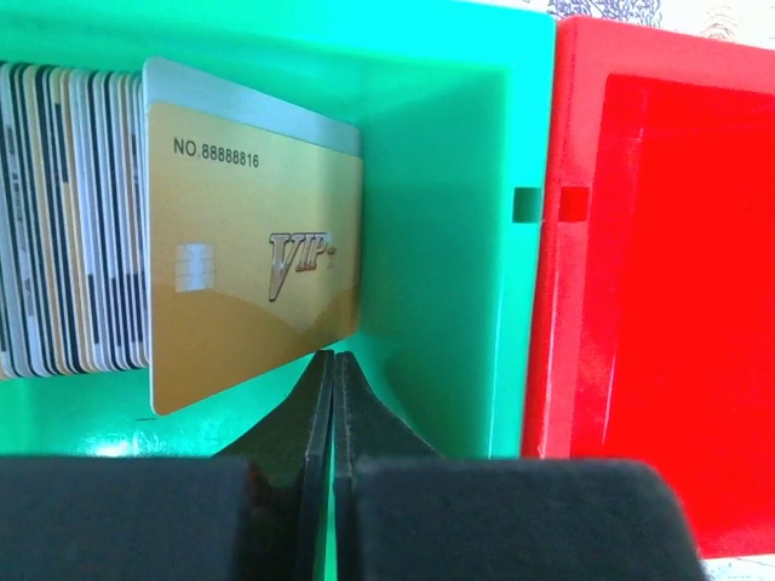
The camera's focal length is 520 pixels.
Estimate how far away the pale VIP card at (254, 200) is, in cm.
11.0
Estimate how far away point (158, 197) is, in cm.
8.7
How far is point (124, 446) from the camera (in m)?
0.157
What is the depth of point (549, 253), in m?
0.102
